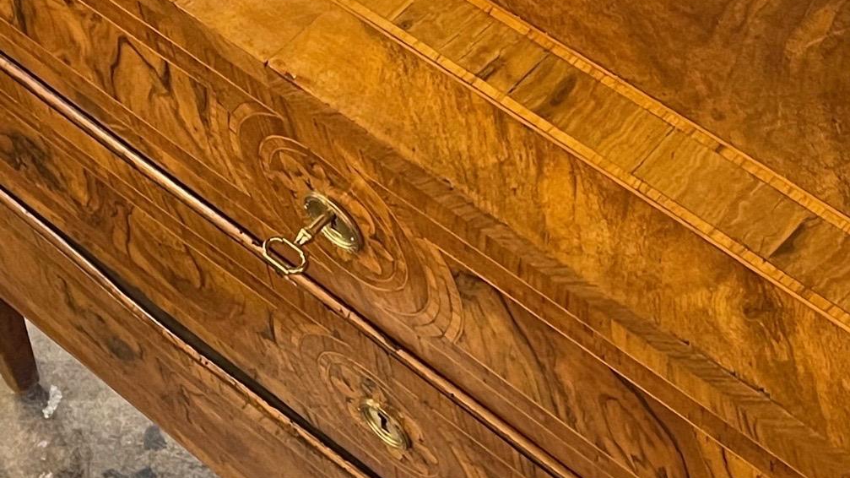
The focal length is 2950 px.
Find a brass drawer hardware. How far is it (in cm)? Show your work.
Pixel: (310, 230)
Endpoints: (267, 261), (348, 216)
Span in the image = sqrt((348 - 267)^2 + (261 - 216)^2) = 93 px
Real span: about 5.2 cm
Depth = focal length * real span / span in the image = 2950 * 5.2 / 93 = 164.9 cm
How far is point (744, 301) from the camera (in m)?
1.51
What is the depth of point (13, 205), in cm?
203.7
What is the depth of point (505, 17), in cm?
162.5
